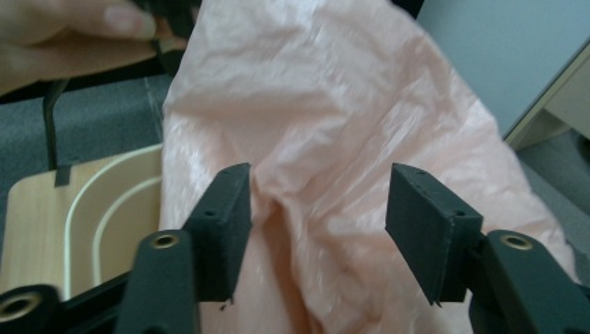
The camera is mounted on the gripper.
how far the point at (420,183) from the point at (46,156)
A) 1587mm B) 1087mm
A) 1587mm
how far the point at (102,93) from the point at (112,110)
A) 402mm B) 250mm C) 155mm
C) 155mm
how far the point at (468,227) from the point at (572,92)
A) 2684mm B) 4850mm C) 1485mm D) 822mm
C) 1485mm
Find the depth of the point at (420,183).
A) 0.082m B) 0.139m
A) 0.082m
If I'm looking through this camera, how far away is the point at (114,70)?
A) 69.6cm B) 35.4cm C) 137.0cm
C) 137.0cm
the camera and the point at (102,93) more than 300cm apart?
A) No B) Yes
A) No
